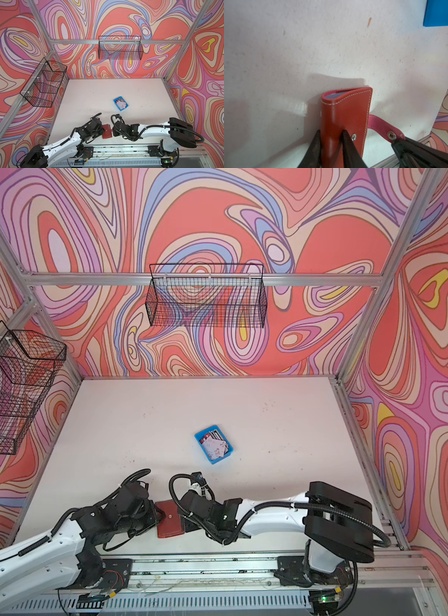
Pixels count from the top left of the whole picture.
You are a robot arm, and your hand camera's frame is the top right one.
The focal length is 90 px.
From the fingertips, the distance to the pink snap strap at (381,124) comes to 75 mm.
Before approaching the blue tray at (442,13), the arm must first move 171 mm to the right and 112 mm up.
The blue tray at (442,13) lies at roughly 143 mm from the camera.
